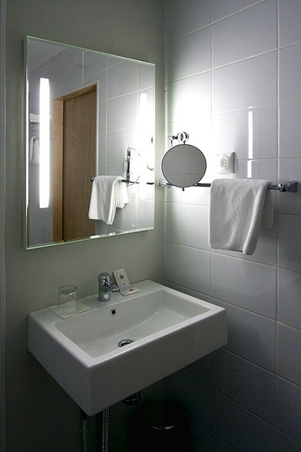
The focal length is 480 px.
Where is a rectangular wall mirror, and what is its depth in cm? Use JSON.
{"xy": [86, 142], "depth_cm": 197.6}
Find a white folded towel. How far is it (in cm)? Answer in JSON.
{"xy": [239, 213], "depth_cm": 184.2}
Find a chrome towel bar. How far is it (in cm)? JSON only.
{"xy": [279, 187], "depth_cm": 172.3}
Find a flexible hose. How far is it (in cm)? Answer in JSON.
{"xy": [105, 431], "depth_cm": 195.9}
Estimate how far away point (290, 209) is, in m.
1.786
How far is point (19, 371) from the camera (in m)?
1.888
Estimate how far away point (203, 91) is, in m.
2.075
